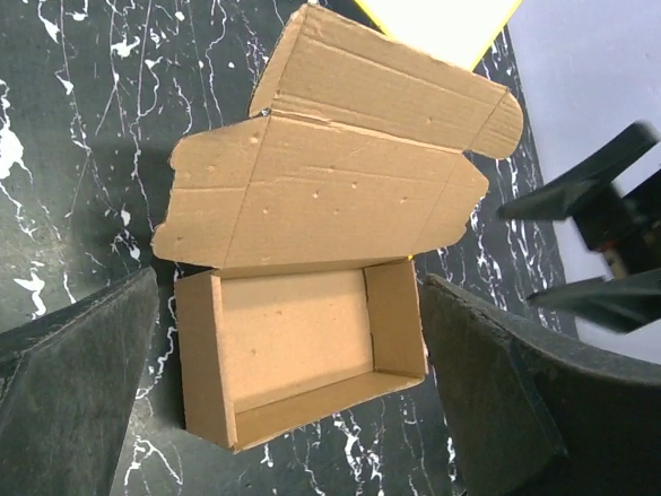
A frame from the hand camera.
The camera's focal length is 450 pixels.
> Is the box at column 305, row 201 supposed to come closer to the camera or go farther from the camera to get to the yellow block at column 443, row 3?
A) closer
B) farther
B
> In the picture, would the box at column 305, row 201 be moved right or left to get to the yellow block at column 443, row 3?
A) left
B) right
B
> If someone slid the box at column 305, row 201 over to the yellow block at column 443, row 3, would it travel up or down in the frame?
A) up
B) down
A
